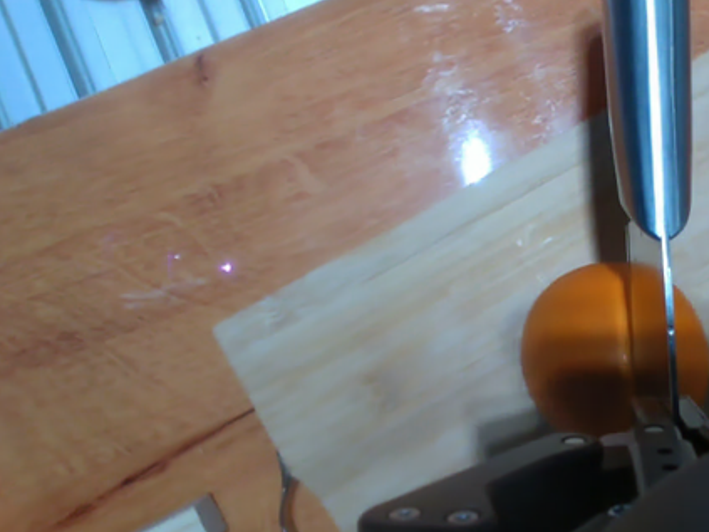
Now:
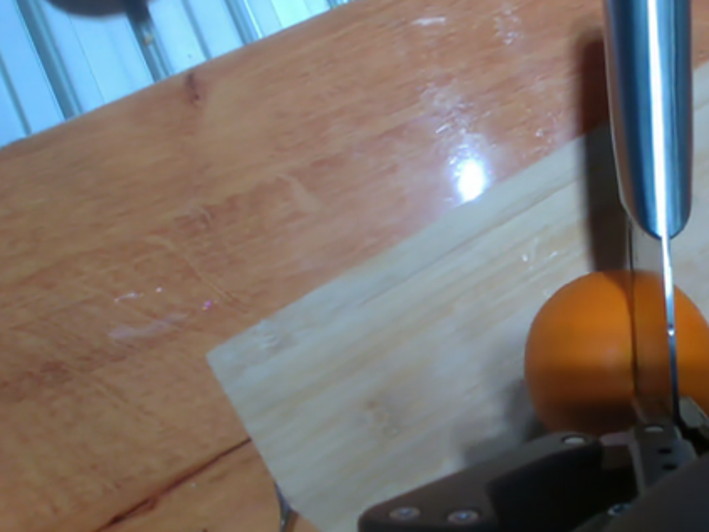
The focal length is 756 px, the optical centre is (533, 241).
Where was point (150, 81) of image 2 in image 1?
[160, 61]
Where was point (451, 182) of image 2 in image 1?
[451, 166]
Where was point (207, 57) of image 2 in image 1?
[215, 40]
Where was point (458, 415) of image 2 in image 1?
[452, 392]
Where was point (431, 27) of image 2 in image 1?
[434, 14]
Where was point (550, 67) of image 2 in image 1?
[550, 56]
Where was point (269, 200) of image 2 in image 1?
[274, 180]
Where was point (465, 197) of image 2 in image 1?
[464, 181]
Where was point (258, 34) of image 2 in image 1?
[265, 17]
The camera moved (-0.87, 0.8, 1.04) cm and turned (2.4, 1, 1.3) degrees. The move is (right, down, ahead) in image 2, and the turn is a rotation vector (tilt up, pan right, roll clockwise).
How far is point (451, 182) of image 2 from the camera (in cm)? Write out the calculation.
In image 1: (451, 166)
Lens distortion: small
Without the rotation = (451, 166) rotated by (-2.4, -1, -1.3) degrees = (437, 200)
Parallax in y = 200 - 182 = 18 px
Pixels from centre = 200 - 241 = -41 px
Depth = (focal length * move down - pixels from centre * move ahead) / parallax = (756 * 0.8 - (-41) * 1.04) / 18 = (604.8 - (-42.64)) / 18 = 647.44 / 18 = 36.0 cm
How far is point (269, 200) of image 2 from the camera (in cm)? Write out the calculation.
In image 1: (274, 180)
Lens distortion: small
Without the rotation = (274, 180) rotated by (-2.4, -1, -1.3) degrees = (259, 218)
Parallax in y = 218 - 200 = 18 px
Pixels from centre = 218 - 241 = -23 px
Depth = (focal length * move down - pixels from centre * move ahead) / parallax = (756 * 0.8 - (-23) * 1.04) / 18 = (604.8 - (-23.92)) / 18 = 628.72 / 18 = 34.9 cm
